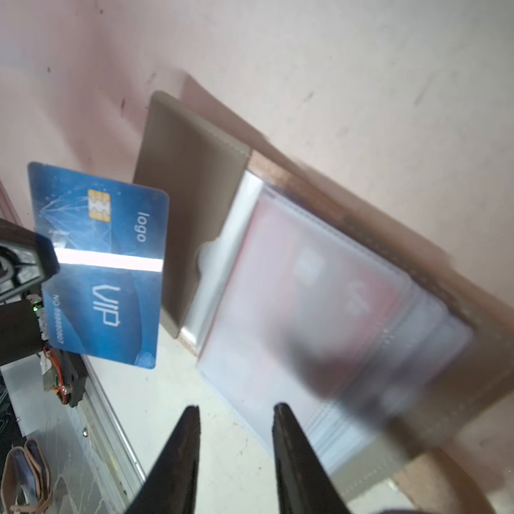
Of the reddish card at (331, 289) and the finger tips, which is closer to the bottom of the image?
The finger tips.
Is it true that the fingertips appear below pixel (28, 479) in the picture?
No.
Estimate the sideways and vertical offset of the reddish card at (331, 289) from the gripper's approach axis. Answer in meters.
0.031 m right / 0.037 m up.
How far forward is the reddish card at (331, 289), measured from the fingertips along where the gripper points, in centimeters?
Approx. 1.6 cm.
